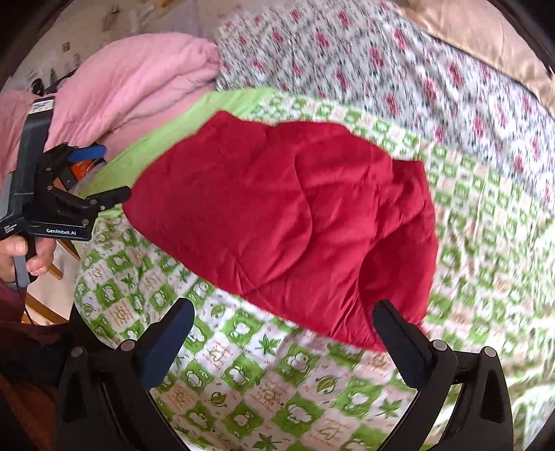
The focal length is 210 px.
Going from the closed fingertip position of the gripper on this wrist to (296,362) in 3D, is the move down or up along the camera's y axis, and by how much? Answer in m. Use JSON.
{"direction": "down", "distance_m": 0.104}

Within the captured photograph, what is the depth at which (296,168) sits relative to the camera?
265 millimetres

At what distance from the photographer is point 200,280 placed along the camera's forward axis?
0.28 meters

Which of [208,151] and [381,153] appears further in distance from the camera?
[208,151]

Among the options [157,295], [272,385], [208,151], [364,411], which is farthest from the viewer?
[208,151]

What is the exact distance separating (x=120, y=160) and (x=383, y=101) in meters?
0.78

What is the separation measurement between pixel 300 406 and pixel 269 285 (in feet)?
0.45

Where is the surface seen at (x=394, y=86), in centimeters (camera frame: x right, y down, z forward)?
(27.2, -36.1, 36.4)

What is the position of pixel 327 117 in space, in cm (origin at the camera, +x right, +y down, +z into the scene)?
(12.3, -31.7, 49.0)

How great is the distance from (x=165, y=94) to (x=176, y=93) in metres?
0.05

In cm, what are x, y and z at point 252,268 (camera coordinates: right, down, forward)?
(-2.8, 3.1, 21.0)

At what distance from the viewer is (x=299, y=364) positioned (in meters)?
0.21

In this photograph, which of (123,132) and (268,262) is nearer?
(268,262)

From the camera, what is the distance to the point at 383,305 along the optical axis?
0.318ft

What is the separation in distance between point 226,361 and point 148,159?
586mm

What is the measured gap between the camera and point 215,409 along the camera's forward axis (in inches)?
7.24

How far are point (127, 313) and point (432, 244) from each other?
1.416 ft

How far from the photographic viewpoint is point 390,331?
85mm

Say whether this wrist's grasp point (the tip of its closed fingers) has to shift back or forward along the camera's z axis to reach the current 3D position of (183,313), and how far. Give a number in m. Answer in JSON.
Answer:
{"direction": "back", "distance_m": 0.034}

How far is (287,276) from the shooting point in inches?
7.89

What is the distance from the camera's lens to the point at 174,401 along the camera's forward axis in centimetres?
18.8

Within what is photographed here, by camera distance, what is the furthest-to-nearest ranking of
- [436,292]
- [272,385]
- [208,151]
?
[208,151] → [436,292] → [272,385]

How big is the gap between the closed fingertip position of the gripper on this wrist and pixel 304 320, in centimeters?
8.4

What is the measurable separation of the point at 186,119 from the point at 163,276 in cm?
61.8

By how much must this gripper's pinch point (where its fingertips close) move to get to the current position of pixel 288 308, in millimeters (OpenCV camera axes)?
(6, 32, 69)

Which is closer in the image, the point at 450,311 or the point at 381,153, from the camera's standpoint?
the point at 450,311

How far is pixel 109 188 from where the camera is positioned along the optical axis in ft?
1.48
